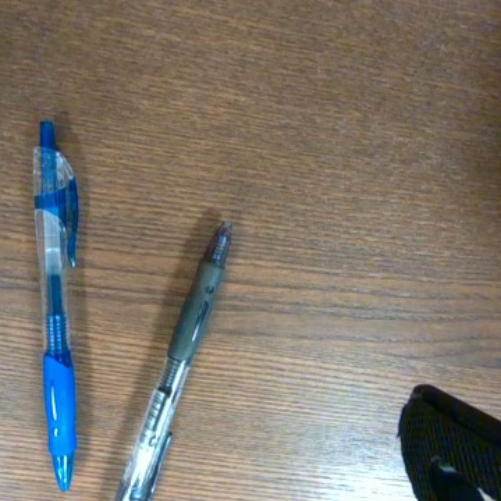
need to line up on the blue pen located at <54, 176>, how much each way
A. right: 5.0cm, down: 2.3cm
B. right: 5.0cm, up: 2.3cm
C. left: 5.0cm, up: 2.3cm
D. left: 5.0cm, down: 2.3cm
C
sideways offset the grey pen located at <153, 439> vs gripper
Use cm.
Left: 1.4cm.
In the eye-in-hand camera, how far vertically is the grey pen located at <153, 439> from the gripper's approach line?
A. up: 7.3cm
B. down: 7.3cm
B
